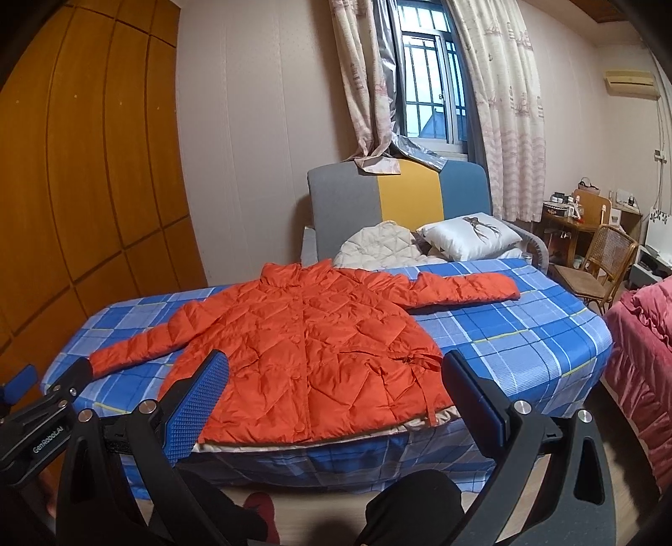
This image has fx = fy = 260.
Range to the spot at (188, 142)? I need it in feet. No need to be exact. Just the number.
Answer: 5
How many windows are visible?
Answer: One window.
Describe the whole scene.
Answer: This is a bedroom with a red-orange jacket laid flat on a bed with a blue plaid cover. Behind it are a grey, yellow and blue backrest, a white pillow and a window with patterned curtains. A desk, a chair and a wall-mounted air conditioner are on the right, and black grippers reach in from the bottom.
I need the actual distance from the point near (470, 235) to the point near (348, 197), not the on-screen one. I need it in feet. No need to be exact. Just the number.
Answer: 2
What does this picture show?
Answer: A quilted jacket is spread out on a bed, with black gripper arms in the foreground.
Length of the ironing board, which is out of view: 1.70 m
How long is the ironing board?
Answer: The ironing board is 1.70 m long.
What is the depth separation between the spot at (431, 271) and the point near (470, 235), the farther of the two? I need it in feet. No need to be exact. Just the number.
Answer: 1
